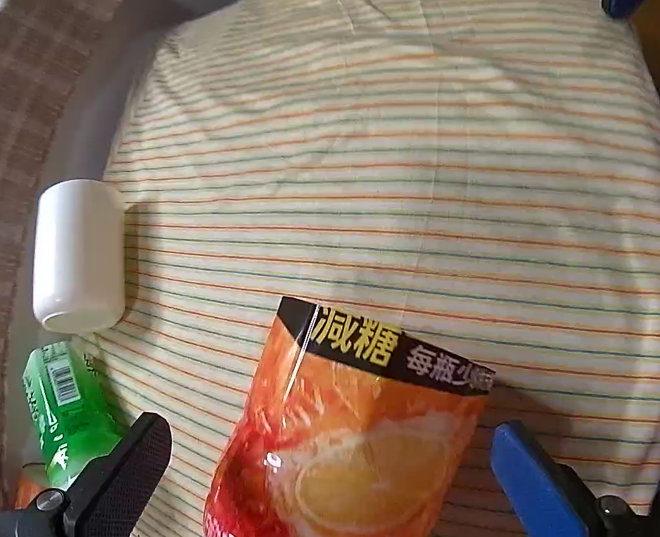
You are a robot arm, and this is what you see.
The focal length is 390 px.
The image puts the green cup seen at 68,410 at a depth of 19.8 cm.
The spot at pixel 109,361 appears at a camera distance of 25.3 cm.
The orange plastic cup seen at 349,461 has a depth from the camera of 9.3 cm.
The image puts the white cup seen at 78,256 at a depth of 21.5 cm.
